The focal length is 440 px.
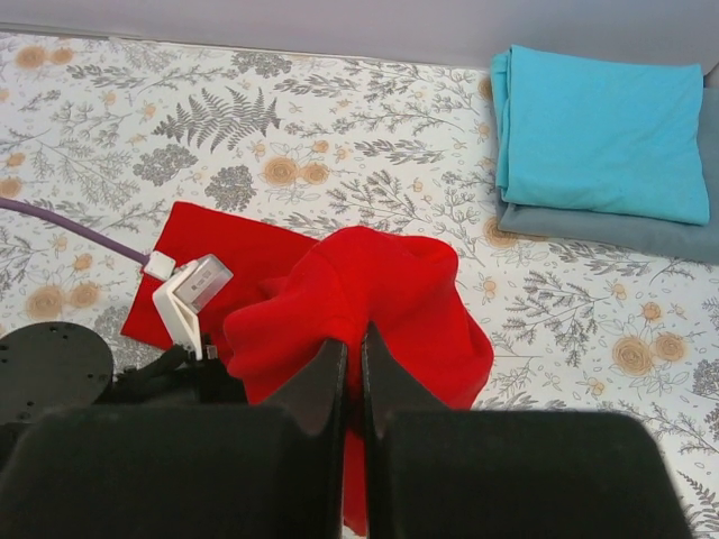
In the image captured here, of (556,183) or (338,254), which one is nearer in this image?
(338,254)

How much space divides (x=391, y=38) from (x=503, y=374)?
0.435 m

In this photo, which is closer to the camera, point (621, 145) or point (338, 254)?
point (338, 254)

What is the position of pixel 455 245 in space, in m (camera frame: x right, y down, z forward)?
(0.105, -0.032, 0.485)

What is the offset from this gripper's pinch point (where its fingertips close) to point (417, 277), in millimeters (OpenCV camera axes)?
(23, -18, 15)

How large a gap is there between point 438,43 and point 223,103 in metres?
0.286

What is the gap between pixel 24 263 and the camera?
477mm

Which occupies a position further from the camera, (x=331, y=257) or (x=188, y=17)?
(x=188, y=17)

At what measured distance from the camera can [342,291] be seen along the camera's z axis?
142 millimetres

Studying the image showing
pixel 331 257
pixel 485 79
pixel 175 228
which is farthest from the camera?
pixel 485 79

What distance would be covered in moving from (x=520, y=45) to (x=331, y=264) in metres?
0.539

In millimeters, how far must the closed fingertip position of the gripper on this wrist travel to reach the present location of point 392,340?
16

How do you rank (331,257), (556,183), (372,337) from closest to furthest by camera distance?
(372,337) → (331,257) → (556,183)

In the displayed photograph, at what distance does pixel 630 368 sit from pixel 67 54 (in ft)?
2.561

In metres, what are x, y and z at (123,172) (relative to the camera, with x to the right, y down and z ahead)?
(-0.280, -0.121, 0.518)

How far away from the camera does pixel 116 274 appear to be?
47.3 cm

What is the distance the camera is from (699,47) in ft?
1.745

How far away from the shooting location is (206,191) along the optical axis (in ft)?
1.670

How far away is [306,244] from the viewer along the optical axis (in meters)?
0.482

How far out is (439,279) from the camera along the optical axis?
0.171 m

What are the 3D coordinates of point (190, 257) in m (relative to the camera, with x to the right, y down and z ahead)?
(-0.183, -0.018, 0.476)

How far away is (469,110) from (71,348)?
0.495 meters

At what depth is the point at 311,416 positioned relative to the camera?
7.3 cm

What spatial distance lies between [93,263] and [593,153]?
55.2cm

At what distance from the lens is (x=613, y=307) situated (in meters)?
0.460

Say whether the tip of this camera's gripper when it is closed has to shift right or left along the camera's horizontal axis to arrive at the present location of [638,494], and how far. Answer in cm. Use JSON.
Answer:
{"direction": "right", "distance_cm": 2.0}

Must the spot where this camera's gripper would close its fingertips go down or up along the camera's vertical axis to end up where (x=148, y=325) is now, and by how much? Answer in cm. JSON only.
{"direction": "down", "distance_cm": 3.3}
